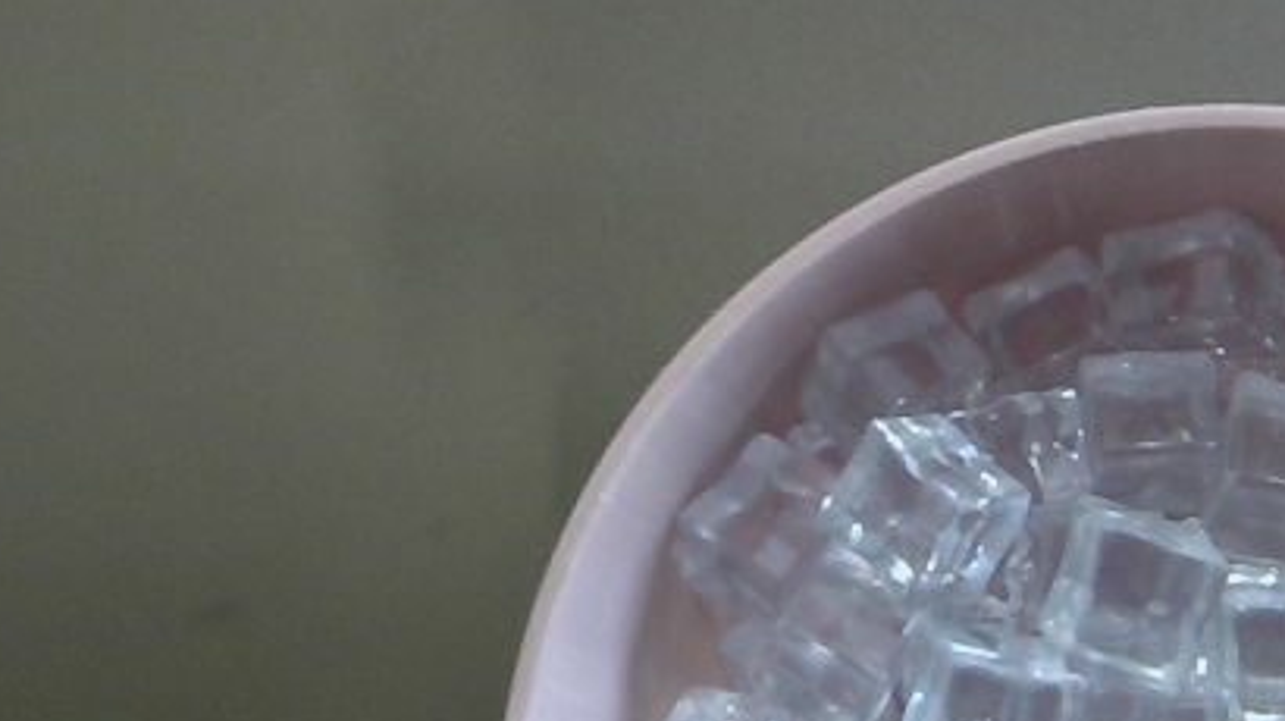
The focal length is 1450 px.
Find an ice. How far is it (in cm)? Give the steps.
Position in the image: (1148, 399)
Opposite edges: (1150, 352), (1150, 509)
Size in pixels = 509 - 352 = 157 px
Physical size ≈ 2.6 cm
Depth = focal length × physical size / size in pixels = 1450 × 2.6 / 157 = 24.0 cm
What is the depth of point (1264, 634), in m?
0.234
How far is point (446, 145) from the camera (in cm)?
30.5
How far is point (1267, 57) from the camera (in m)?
0.300
